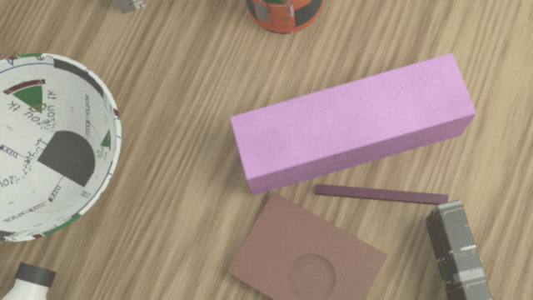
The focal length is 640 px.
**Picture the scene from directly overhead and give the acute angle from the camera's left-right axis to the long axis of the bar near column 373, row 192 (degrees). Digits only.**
6

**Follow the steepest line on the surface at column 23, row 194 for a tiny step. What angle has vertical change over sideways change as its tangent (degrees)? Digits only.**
59

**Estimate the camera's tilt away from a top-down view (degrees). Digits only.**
17

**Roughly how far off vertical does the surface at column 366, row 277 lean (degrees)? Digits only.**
90

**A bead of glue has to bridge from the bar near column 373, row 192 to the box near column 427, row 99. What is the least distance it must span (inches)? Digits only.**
0.3

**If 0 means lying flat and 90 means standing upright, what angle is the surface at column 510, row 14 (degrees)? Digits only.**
0

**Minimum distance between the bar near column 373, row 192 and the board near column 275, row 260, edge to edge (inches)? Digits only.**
0.7

